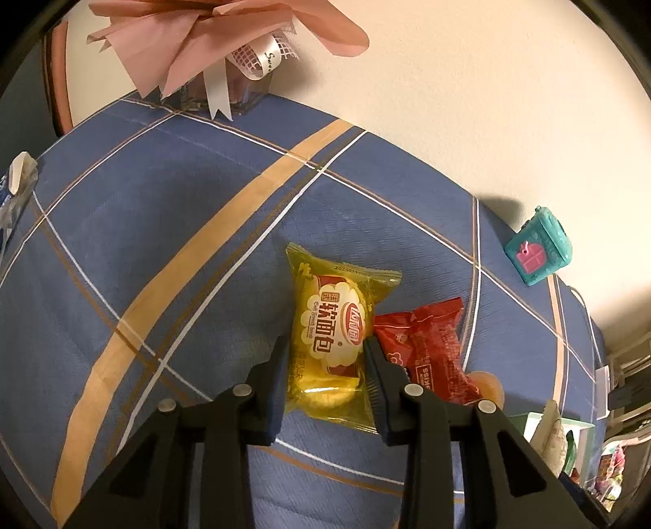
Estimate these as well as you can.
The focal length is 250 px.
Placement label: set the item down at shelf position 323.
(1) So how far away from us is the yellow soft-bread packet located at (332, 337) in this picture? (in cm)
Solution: Approximately 11 cm.
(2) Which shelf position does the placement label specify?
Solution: The label specifies shelf position 323.
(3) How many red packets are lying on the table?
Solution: One red packet
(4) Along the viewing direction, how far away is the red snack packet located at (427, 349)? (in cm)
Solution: About 14 cm.
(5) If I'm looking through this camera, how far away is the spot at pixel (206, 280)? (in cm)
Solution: The spot at pixel (206, 280) sits about 16 cm away.
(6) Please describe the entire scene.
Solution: A table covered with a blue cloth patterned with white and tan lines stands near a pale wall. A yellow packet lies between the dark jaws of a gripper, with a red packet to its right and a small teal item near the table's edge. A pink wrapped arrangement with a white ribbon is visible at the top.
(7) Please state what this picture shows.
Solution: The picture shows a robotic gripper positioned over a table with a blue checked cloth, with a yellow food packet between its jaws and a red packet beside it.
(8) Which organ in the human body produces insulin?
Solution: The pancreas
